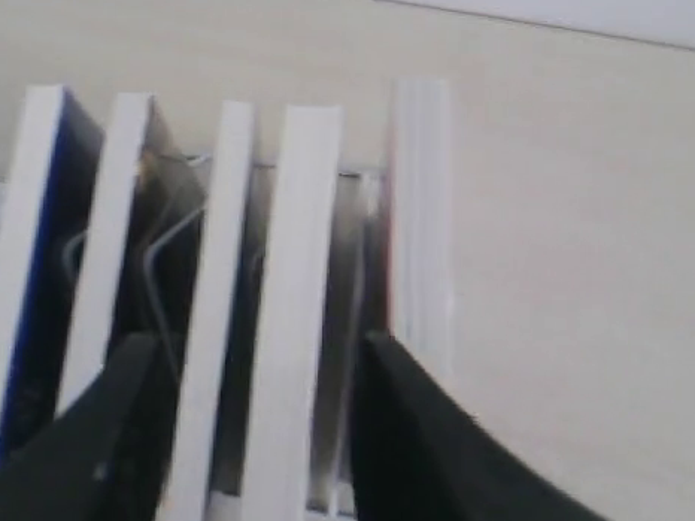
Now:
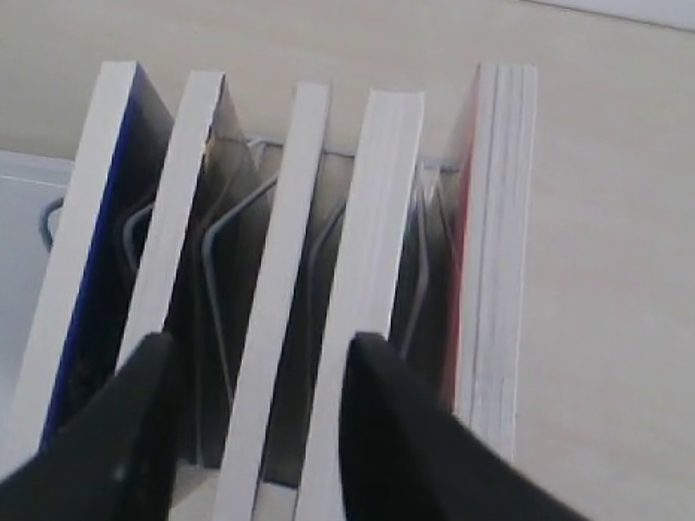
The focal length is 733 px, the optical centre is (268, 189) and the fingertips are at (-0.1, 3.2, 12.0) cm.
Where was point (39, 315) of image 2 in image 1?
out of view
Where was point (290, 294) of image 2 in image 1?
[227, 308]
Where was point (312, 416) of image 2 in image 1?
[250, 427]
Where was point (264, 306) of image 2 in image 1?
[205, 320]
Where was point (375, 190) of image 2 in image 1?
[297, 204]
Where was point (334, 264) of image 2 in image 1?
[261, 279]
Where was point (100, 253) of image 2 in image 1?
[38, 275]
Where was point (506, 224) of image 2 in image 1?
[429, 235]
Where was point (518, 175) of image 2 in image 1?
[438, 186]
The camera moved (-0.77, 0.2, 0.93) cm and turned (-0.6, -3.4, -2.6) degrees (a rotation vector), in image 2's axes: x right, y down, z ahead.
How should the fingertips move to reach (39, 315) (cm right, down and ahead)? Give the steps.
Match in image 1: out of view, so can't triangulate
Estimated depth: about 21.3 cm
Right of the camera = (x - centre x) * depth / focal length = (39 - 268) * 21.3 / 733 = -6.7 cm
Down from the camera = (y - centre y) * depth / focal length = (315 - 189) * 21.3 / 733 = 3.7 cm
Offset = (right, down, depth) - fingertips = (-6.7, 3.7, 21.3) - (-0.1, 3.2, 12.0) = (-6.6, 0.5, 9.3) cm
Between the fingers? no
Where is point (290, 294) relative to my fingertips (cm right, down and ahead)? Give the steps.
Match in image 1: (227, 308)
Lens distortion: small
With the camera's turn undone = (227, 308) rotated by (0.6, 3.4, 2.6) degrees = (265, 299)
Parallax in x = 265 - 290 = -25 px
Pixels from centre = 265 - 268 = -3 px
Depth = (focal length * move right - pixels from centre * move ahead) / parallax = (733 * (-0.77) - (-3) * 0.93) / (-25) = (-564.41 - (-2.79)) / (-25) = -561.62 / (-25) = 22.5 cm
Right of the camera = (x - centre x) * depth / focal length = (290 - 268) * 22.5 / 733 = 0.7 cm
Down from the camera = (y - centre y) * depth / focal length = (294 - 189) * 22.5 / 733 = 3.2 cm
Offset = (right, down, depth) - fingertips = (0.7, 3.2, 22.5) - (-0.1, 3.2, 12.0) = (0.8, 0.0, 10.5) cm
Between the fingers? no
